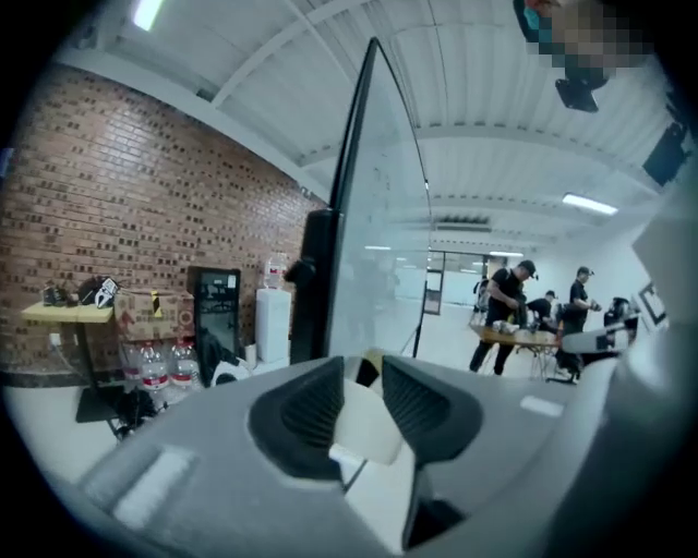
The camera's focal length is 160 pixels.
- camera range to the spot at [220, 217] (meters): 1.25
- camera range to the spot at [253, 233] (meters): 1.59
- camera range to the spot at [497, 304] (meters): 1.31
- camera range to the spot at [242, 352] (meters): 1.40
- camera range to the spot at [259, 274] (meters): 1.72
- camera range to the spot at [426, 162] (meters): 1.77
